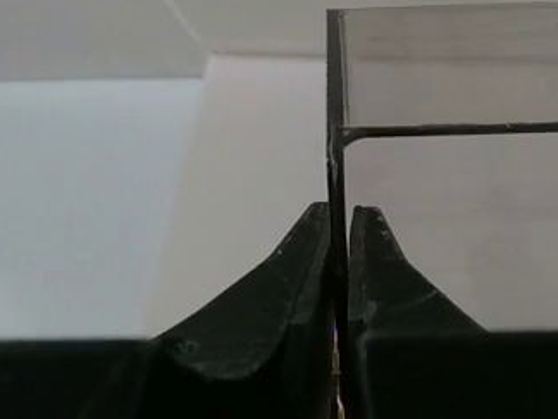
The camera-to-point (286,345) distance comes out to eight centimetres.
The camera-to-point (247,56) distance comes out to seventy-three centimetres.
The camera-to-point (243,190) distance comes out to seventy-one centimetres.
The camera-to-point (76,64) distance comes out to eighty-one centimetres.
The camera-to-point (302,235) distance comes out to twelve centimetres.
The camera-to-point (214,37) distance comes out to seventy centimetres.
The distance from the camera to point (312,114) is seventy-one centimetres.
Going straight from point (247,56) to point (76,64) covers twenty-two centimetres.
